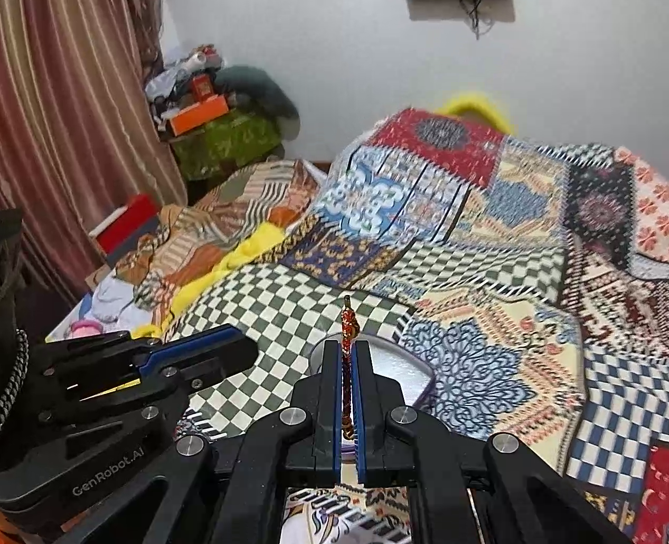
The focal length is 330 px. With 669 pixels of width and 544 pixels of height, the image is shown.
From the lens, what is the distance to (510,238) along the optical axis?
0.417m

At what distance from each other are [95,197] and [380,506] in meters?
1.843

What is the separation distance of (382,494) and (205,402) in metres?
0.176

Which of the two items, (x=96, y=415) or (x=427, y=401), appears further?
(x=427, y=401)

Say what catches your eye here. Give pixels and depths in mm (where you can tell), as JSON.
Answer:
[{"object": "bracelet", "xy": [348, 376]}, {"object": "box", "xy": [403, 371], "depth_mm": 235}]

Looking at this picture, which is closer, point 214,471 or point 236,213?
point 214,471

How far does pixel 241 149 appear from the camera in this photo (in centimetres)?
149.2

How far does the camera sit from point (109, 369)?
130 mm

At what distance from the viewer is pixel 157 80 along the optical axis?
4.729 ft

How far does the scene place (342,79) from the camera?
52.21 inches

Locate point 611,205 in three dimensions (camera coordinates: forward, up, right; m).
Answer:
(0.411, 0.116, 0.486)

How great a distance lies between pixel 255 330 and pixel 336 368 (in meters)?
0.235

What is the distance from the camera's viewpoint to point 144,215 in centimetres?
108.3

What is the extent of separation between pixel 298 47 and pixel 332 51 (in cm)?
19.2

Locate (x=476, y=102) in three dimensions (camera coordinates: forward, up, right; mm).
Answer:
(1100, 681, 568)

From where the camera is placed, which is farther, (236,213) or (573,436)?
(236,213)

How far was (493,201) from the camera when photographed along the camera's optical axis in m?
0.497

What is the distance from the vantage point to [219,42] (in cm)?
145.5
